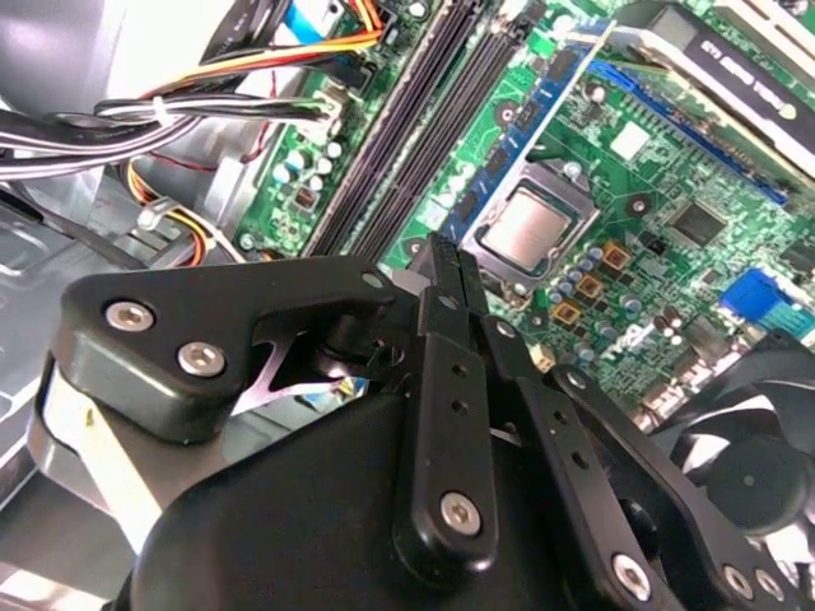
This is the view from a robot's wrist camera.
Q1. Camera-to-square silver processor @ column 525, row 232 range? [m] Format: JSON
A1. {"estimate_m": 0.237}

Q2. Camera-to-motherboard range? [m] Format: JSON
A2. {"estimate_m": 0.223}

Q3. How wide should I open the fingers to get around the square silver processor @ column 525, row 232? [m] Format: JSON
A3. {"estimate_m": 0.030}

